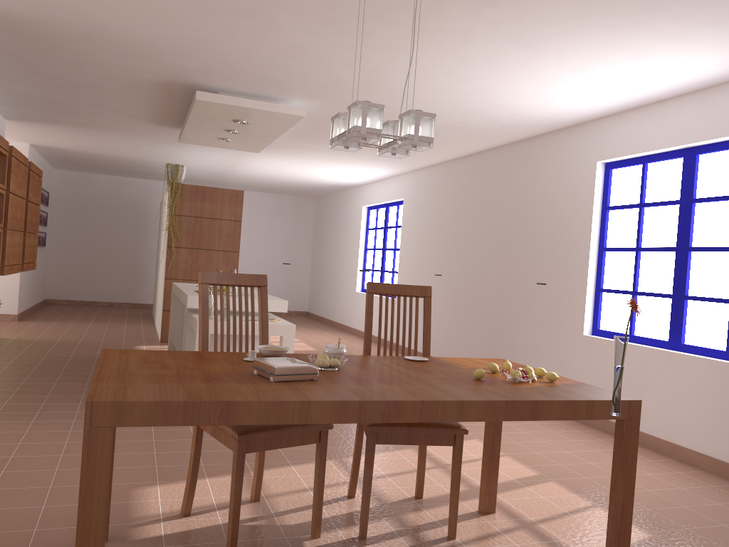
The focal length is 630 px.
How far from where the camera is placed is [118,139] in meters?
7.93

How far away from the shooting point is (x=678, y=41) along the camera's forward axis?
11.4 feet

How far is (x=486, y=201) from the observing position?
22.3ft

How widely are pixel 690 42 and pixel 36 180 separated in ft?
22.1

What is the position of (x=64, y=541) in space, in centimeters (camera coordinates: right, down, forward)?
(-115, 102, 241)

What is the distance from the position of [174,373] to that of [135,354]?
40 centimetres

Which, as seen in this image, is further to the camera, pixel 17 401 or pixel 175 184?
pixel 175 184

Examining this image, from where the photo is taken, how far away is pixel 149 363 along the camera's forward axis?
2.20 metres

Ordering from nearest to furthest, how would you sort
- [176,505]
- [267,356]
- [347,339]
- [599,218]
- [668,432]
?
[267,356]
[176,505]
[668,432]
[599,218]
[347,339]

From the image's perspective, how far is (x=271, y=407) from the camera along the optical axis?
1769 millimetres

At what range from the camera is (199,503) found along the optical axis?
287 cm

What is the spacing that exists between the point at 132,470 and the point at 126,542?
846 millimetres

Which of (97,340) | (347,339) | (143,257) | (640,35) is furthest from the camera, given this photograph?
(143,257)

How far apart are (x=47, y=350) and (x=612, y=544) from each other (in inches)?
243

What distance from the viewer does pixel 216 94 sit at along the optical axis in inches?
200

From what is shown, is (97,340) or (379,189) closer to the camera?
(97,340)

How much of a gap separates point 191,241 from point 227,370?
6.06 m

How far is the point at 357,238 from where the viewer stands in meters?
10.7

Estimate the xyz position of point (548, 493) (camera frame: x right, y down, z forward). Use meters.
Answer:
(0.98, 1.17, 3.38)

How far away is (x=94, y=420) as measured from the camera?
5.29ft

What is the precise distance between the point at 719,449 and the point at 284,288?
10059 millimetres

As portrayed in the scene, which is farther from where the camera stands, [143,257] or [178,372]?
[143,257]

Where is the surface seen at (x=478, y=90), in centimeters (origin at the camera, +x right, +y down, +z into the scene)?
(84, -135, 466)
